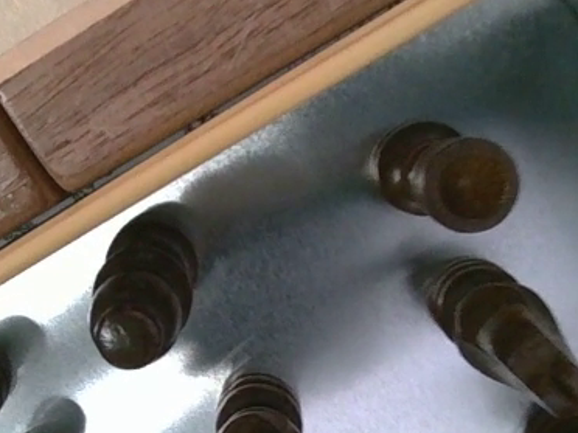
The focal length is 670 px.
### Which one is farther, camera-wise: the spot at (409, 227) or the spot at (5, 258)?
the spot at (409, 227)

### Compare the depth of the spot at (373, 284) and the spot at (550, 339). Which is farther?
the spot at (373, 284)

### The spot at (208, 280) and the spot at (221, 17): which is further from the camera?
the spot at (208, 280)

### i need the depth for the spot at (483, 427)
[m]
0.134 metres

